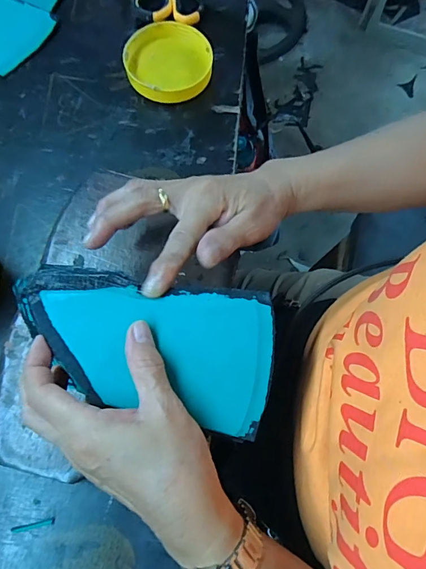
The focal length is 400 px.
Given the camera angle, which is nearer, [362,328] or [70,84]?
[362,328]

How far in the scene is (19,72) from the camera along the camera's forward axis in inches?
18.69

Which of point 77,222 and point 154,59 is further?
point 154,59

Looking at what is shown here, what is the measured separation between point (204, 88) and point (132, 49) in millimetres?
88

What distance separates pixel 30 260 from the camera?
388mm

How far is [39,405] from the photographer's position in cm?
23.3

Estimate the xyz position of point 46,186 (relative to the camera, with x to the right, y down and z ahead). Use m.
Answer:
(-0.167, -0.097, 0.419)

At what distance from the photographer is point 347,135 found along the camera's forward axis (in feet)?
4.617

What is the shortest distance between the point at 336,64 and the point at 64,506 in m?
1.540

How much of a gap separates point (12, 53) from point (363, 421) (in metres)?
0.524

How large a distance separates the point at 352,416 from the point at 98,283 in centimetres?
19.0

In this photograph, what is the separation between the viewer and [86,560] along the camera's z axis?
29.2 centimetres

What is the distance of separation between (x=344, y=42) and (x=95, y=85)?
1.289 m

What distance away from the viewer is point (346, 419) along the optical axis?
0.783ft

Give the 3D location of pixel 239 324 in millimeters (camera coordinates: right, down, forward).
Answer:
(19, 28, 270)

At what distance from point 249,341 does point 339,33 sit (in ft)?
5.119

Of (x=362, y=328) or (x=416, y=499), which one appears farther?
(x=362, y=328)

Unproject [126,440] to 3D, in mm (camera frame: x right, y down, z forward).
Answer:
(-48, 87, 216)

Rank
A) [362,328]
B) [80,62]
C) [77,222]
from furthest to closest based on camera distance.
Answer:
[80,62]
[77,222]
[362,328]

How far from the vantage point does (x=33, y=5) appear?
19.47 inches

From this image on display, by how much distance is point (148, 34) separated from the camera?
0.463 m

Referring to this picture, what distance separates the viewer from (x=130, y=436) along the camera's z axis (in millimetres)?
217

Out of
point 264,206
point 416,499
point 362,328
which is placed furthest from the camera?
point 264,206
